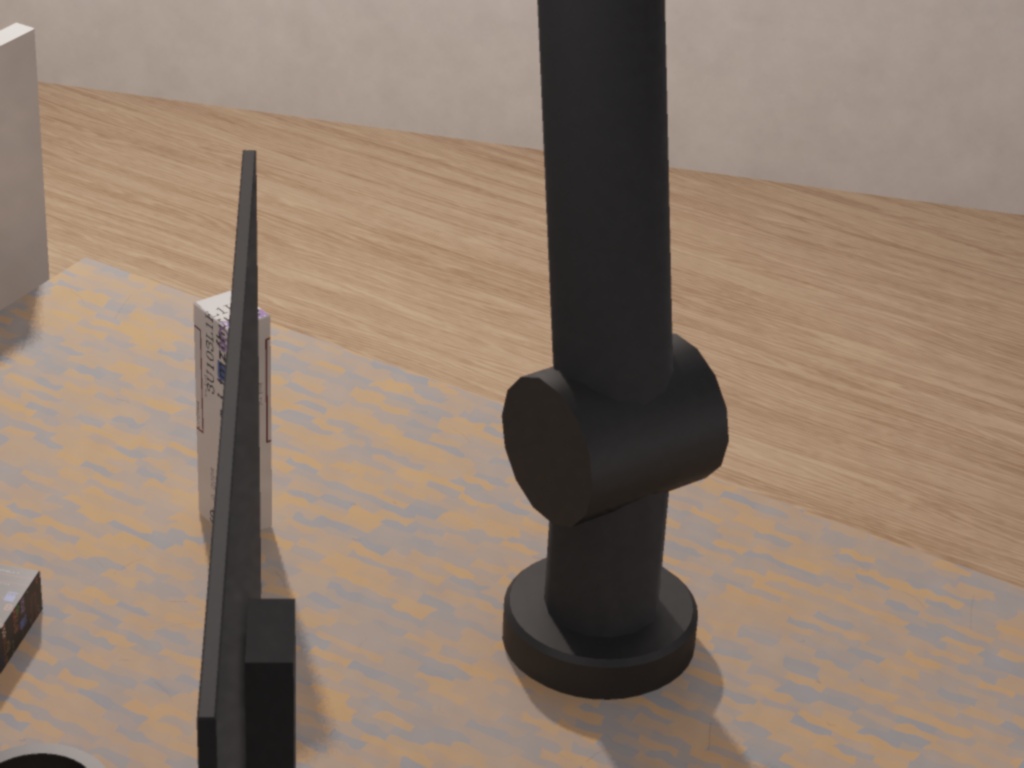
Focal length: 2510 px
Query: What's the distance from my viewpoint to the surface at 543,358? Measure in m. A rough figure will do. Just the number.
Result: 3.5
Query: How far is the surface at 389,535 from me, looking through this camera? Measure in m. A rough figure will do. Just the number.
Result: 1.9
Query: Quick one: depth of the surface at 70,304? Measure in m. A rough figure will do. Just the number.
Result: 2.1
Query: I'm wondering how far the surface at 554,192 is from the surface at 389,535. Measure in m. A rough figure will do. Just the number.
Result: 0.4
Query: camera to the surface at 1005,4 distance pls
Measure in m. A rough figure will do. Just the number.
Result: 3.8
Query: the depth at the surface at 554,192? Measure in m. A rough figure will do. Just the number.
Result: 1.6
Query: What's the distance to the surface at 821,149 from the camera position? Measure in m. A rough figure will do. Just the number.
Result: 3.9
